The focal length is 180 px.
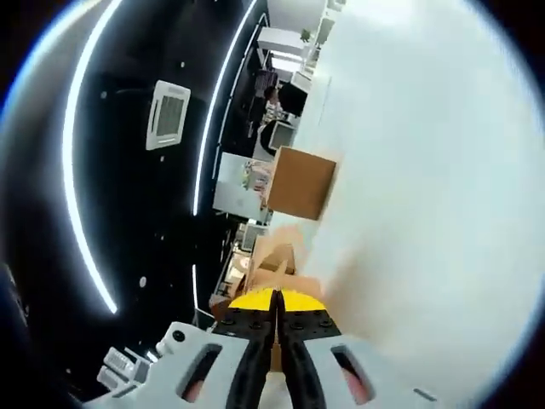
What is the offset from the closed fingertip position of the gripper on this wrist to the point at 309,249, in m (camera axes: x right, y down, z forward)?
(0.041, 0.014, 0.148)

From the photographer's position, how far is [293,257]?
1.147 ft

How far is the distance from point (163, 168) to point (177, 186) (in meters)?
0.67

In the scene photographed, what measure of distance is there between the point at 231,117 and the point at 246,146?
132.6 cm

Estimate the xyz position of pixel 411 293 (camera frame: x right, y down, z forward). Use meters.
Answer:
(0.075, 0.049, 0.070)

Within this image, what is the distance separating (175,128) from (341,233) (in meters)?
2.88

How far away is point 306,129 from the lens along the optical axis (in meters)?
0.65

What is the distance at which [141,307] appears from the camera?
7.510ft

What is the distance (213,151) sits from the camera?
4.45 meters

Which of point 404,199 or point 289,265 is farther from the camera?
point 289,265

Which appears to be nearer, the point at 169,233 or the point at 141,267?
the point at 141,267

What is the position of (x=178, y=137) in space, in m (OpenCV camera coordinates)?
(-1.569, -1.087, 2.417)

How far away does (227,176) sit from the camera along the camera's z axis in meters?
4.31

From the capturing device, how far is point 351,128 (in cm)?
21.5

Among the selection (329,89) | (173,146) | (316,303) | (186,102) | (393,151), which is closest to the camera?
(316,303)

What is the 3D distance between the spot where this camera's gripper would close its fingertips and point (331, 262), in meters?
0.08

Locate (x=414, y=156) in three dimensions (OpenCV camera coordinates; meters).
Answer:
(0.094, -0.034, 0.093)

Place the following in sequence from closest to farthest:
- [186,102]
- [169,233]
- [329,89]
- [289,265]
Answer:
[289,265] < [329,89] < [186,102] < [169,233]

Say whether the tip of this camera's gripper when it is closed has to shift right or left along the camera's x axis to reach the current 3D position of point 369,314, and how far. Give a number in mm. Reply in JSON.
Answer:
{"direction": "right", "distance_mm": 54}

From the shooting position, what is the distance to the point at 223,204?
5.15 meters

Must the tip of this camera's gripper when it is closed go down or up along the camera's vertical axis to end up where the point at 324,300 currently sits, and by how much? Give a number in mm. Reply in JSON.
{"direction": "down", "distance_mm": 48}

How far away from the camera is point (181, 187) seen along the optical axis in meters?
3.29

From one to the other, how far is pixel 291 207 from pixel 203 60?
139.97 inches

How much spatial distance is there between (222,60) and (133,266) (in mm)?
4324

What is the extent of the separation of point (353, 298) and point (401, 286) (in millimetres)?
53

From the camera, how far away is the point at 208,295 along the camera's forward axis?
5.15m

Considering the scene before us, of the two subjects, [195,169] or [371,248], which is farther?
[195,169]
